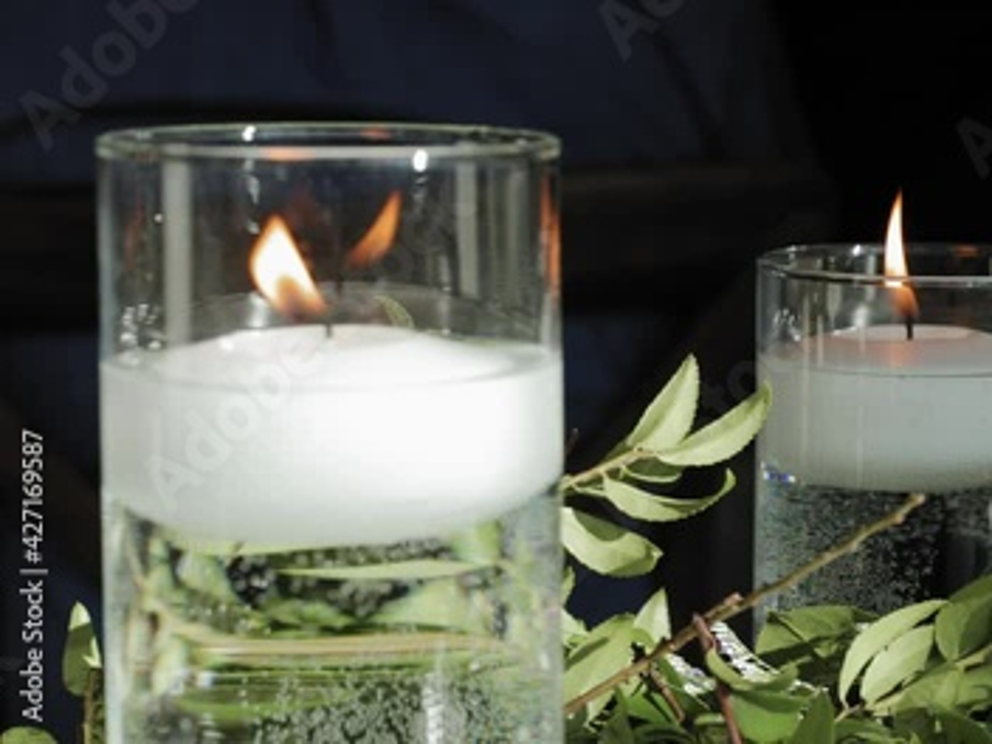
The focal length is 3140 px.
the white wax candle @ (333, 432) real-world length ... 3.1 inches
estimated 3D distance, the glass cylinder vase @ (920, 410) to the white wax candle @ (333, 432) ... 7.7 inches
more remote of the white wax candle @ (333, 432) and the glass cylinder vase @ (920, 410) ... the glass cylinder vase
